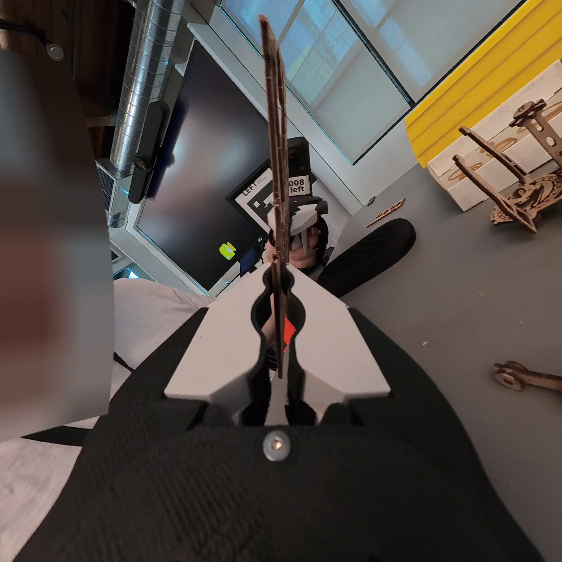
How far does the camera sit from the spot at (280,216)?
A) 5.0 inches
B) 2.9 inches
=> A
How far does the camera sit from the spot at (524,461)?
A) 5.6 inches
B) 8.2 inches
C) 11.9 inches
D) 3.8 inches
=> D
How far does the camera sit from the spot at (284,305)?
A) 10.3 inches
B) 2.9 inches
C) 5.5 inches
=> C
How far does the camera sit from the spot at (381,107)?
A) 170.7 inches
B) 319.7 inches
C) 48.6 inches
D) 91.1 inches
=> D
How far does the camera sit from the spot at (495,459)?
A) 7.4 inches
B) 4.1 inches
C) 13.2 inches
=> B
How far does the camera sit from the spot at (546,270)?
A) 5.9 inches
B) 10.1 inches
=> A
